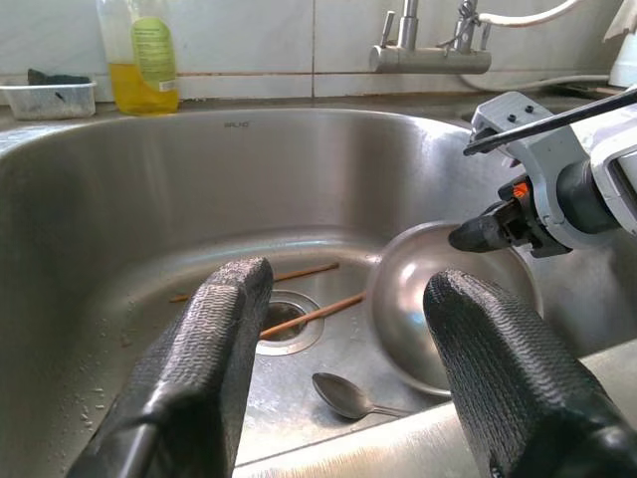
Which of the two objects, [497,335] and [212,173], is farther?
[212,173]

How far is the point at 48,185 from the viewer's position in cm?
34.0

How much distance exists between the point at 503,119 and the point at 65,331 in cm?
37.3

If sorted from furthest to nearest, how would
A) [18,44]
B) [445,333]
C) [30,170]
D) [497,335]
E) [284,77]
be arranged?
1. [284,77]
2. [18,44]
3. [30,170]
4. [445,333]
5. [497,335]

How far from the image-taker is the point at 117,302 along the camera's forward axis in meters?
0.428

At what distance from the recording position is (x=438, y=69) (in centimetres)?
48.6

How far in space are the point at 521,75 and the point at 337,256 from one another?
429 millimetres

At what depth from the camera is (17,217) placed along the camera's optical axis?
0.291m

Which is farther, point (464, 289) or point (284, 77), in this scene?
point (284, 77)

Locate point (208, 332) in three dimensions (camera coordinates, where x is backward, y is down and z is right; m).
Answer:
(-0.065, 0.015, -0.018)

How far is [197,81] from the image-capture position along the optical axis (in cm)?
49.3

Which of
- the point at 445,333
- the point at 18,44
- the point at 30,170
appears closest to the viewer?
the point at 445,333

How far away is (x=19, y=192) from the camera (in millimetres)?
301

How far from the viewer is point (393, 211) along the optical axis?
0.509 m

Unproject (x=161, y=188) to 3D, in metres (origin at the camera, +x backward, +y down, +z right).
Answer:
(-0.461, -0.057, -0.181)

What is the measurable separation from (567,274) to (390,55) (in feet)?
0.959

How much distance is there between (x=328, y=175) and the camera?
0.522m

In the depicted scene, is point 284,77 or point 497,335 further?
point 284,77

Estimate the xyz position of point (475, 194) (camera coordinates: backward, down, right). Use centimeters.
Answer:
(-41.6, -4.5, 15.8)

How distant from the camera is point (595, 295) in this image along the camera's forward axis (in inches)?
11.97

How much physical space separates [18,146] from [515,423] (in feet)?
1.250

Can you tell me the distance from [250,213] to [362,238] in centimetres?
15.5

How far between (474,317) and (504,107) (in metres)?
0.220
